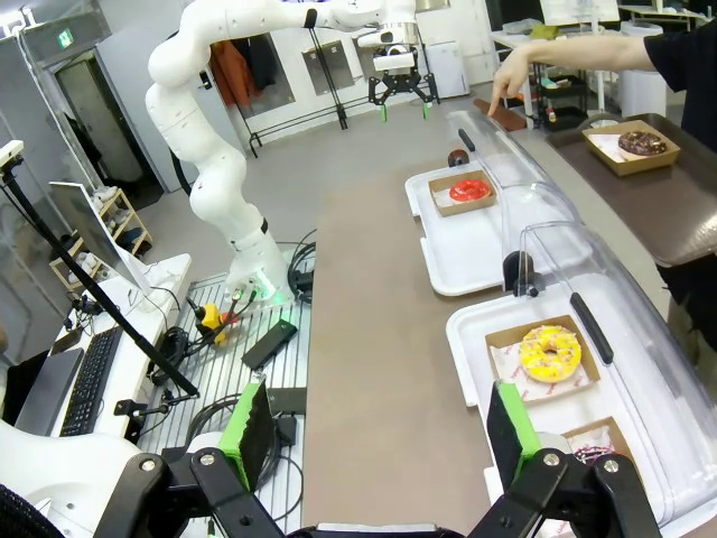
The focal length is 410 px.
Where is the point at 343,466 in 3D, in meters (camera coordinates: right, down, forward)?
(-0.023, 0.275, 0.545)

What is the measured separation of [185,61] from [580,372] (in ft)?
2.99

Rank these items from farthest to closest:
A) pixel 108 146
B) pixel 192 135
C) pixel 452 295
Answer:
pixel 108 146
pixel 192 135
pixel 452 295

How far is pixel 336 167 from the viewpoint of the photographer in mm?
3317

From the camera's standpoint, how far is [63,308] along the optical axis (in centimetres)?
258.0

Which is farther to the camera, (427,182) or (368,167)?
(368,167)

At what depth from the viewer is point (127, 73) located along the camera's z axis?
3359mm

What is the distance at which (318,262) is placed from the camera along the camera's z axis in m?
0.93

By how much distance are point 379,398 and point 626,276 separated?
18.52 inches

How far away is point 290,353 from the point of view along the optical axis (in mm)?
943

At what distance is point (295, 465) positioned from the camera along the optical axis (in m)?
0.72

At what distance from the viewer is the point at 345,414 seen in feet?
2.01

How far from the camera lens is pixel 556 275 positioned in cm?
65.2

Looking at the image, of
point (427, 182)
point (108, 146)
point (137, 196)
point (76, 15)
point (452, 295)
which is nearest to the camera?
point (452, 295)

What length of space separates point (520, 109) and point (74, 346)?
146.23 inches

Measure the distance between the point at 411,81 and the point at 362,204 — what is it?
1.265ft

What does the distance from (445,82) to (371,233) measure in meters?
3.59

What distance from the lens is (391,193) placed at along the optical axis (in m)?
1.06

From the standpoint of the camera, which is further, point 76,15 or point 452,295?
point 76,15

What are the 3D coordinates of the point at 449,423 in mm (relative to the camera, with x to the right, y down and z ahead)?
(130, 210, 549)

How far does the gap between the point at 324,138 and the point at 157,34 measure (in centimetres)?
208.3

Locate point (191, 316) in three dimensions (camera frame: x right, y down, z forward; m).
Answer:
(-0.512, 0.119, 1.158)

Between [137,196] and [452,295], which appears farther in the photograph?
[137,196]
